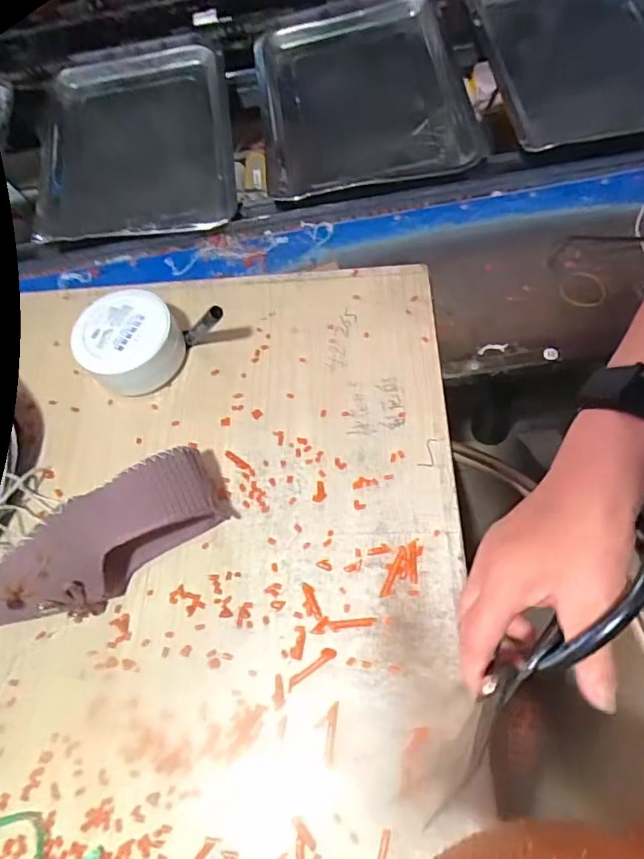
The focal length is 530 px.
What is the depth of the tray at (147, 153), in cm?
77.5
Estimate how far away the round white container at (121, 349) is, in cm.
55.8
